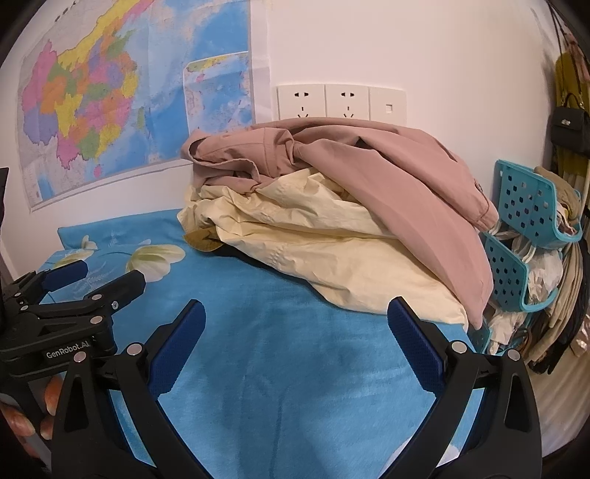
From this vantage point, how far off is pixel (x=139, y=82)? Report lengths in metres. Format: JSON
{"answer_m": 0.299}
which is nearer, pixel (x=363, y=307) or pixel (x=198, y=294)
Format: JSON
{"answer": "pixel (x=363, y=307)"}
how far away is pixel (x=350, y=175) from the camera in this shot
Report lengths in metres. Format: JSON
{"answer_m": 0.217}
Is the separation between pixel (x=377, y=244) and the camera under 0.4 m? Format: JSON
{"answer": true}
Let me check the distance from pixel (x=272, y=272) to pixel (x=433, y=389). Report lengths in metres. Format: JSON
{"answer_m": 0.267}
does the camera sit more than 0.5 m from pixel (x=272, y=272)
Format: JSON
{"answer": false}
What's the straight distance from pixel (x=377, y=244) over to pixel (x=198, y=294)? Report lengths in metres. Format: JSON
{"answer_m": 0.235}
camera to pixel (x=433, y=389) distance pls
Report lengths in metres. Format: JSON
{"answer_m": 0.056}
